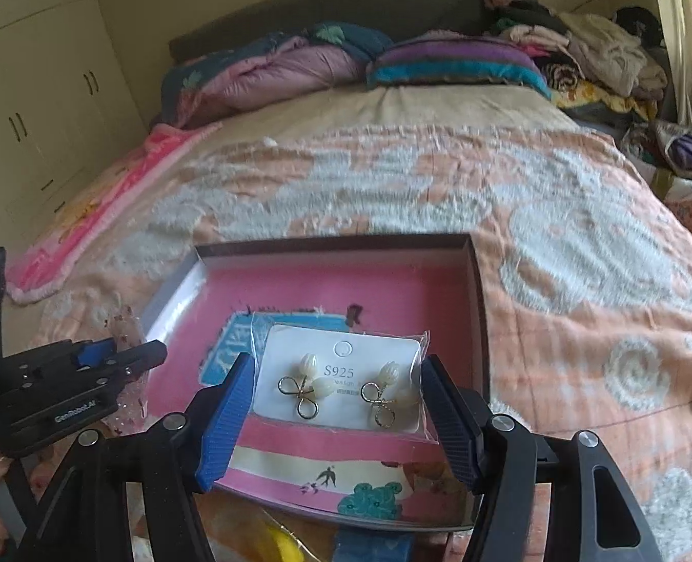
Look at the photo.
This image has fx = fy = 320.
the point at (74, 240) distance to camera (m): 0.562
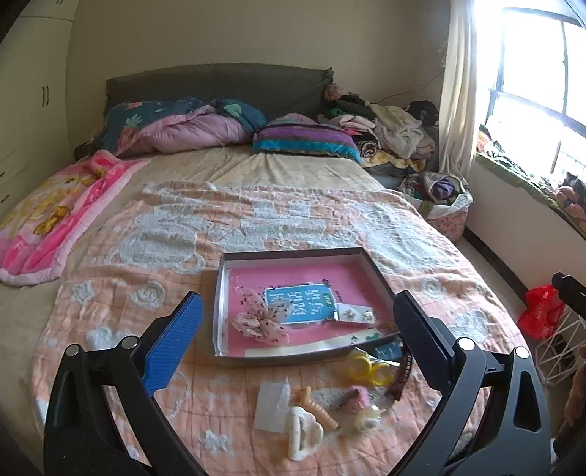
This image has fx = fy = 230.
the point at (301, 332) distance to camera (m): 0.351
